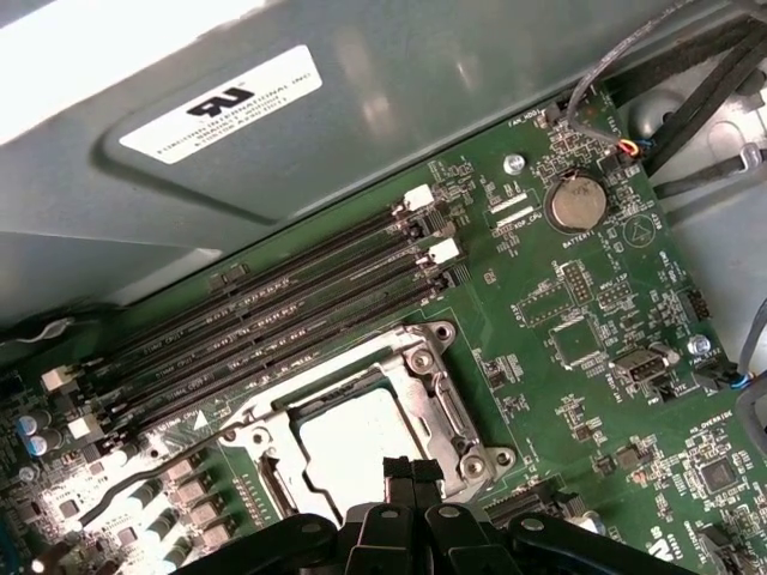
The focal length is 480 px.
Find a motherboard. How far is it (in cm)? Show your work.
Pixel: (491, 314)
Endpoints: (70, 337), (715, 335)
Size in pixels = sqrt((715 - 70)^2 + (337 - 335)^2) = 645 px
Real size: about 25.4 cm
Distance from the camera = focal length * real size / size in pixels = 480 * 25.4 / 645 = 18.9 cm
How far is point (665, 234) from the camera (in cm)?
18.1
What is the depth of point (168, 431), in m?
0.189
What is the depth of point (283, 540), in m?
0.100
